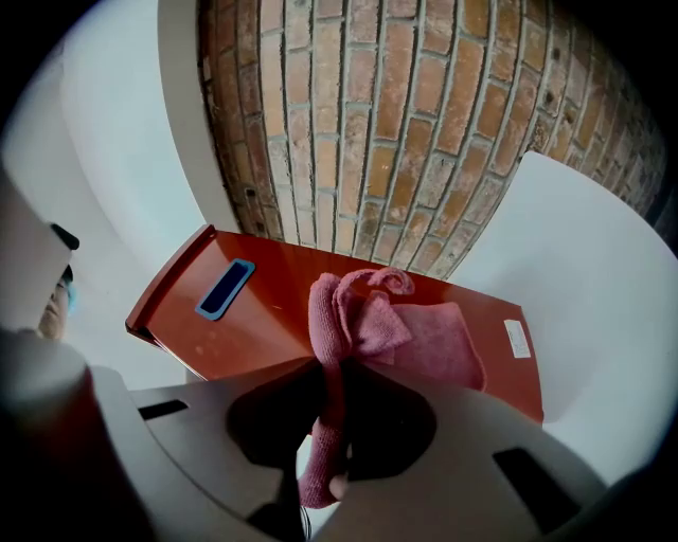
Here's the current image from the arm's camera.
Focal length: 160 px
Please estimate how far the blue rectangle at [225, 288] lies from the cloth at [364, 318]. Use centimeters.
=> 14.7 cm
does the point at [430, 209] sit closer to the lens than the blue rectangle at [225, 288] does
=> no
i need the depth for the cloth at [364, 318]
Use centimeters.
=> 10.8 cm
